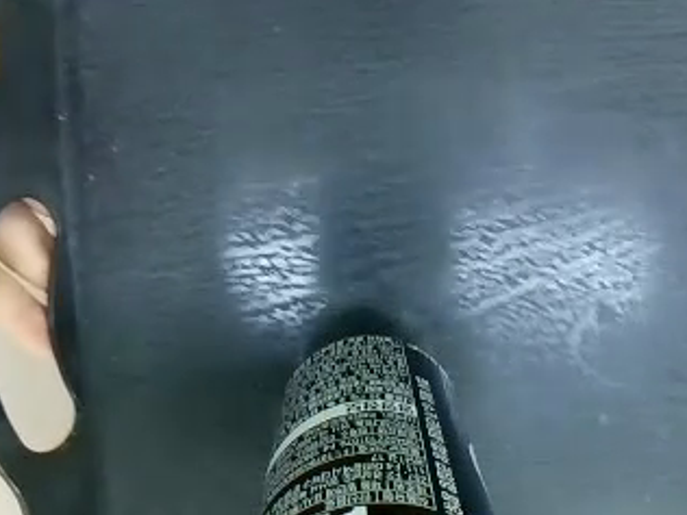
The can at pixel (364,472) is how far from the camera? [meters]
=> 0.137
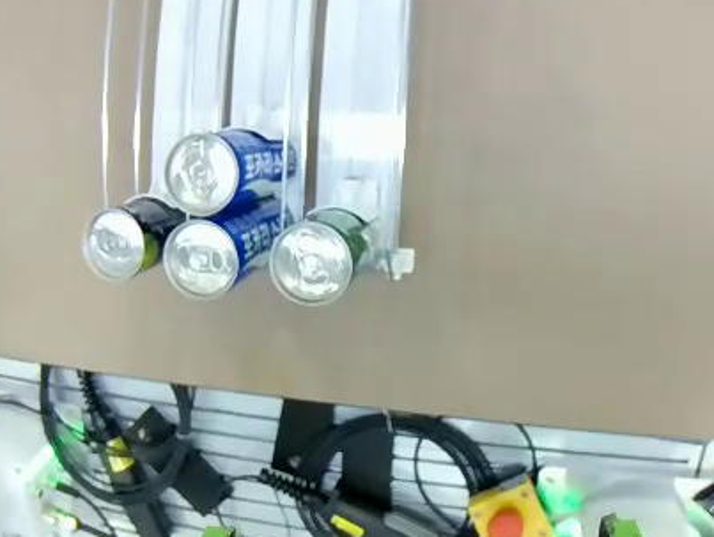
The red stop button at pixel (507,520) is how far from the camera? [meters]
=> 0.611
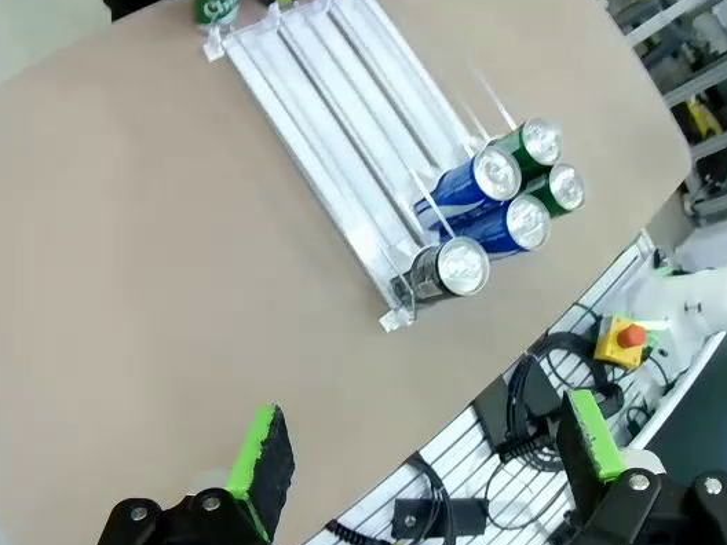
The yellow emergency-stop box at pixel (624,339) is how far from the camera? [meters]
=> 0.735
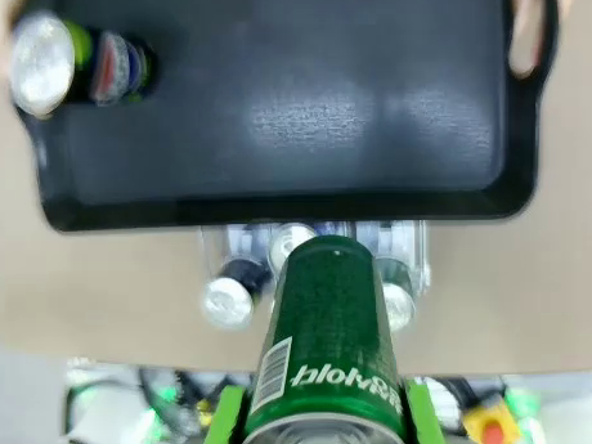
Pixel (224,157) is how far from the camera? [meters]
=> 0.352
